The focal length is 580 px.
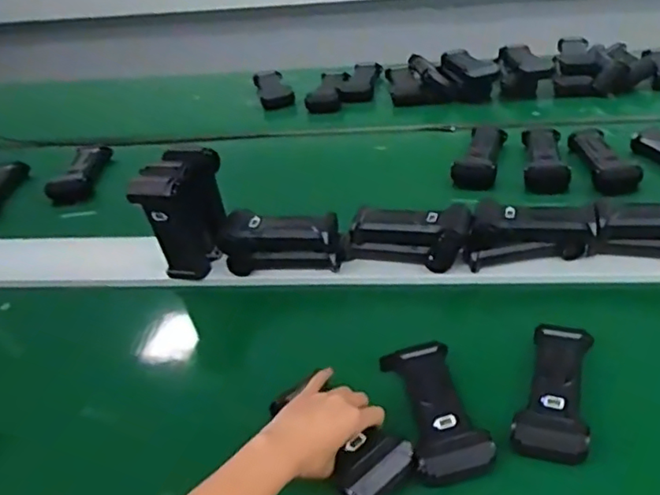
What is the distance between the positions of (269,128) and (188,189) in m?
0.636

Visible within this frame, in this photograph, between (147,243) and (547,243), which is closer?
(547,243)

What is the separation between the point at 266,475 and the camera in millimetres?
469

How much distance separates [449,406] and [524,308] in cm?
27.6

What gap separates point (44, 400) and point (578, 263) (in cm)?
95.0

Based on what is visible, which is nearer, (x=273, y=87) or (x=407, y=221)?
(x=407, y=221)

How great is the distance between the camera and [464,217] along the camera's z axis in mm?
767

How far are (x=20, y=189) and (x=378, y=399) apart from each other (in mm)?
842

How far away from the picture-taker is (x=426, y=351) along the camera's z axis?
0.639 metres

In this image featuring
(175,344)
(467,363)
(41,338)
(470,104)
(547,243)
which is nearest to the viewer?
(547,243)

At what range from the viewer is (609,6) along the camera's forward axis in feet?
4.893

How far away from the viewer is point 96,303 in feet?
3.279

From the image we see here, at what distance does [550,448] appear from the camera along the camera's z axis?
52.8 cm

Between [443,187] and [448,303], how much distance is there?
33.7cm

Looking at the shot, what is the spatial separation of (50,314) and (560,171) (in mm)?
844

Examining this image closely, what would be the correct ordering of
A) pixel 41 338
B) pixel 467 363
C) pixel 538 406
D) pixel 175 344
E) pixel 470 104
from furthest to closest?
pixel 175 344 → pixel 470 104 → pixel 41 338 → pixel 467 363 → pixel 538 406

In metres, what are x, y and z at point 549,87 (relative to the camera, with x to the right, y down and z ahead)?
(0.456, -0.334, 1.156)

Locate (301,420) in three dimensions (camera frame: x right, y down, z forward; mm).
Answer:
(-22, 153, 527)

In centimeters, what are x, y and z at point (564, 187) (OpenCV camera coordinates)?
(37.7, -9.5, 89.1)

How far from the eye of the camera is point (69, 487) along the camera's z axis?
3.517 ft

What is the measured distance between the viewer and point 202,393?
111.7 cm

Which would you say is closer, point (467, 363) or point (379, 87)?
point (467, 363)

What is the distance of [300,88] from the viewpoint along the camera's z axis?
4.285 feet
